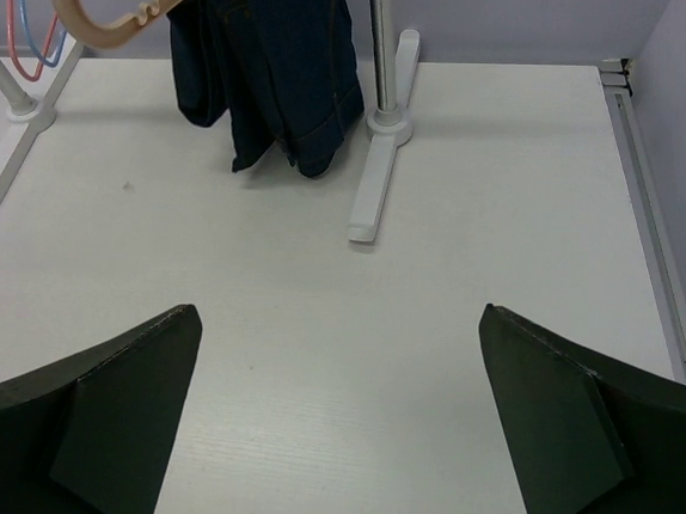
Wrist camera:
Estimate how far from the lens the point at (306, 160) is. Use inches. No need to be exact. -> 21 inches
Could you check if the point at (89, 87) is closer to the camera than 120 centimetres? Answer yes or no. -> yes
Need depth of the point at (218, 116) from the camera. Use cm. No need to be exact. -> 53 centimetres
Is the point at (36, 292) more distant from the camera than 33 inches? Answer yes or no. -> no
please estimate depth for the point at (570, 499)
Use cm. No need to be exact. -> 9 centimetres
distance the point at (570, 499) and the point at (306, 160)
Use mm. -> 483 millimetres
